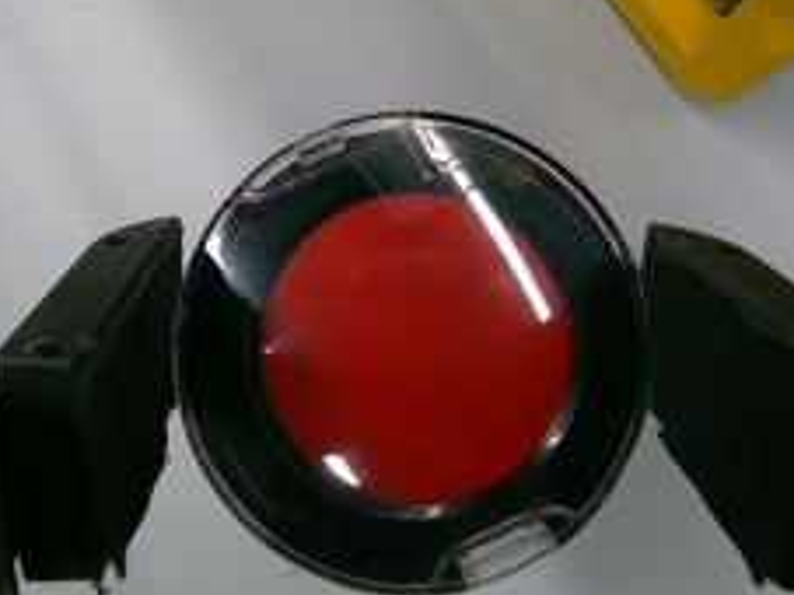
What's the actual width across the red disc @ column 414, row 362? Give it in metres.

0.033 metres

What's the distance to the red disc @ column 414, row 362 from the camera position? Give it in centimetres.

8.2 centimetres

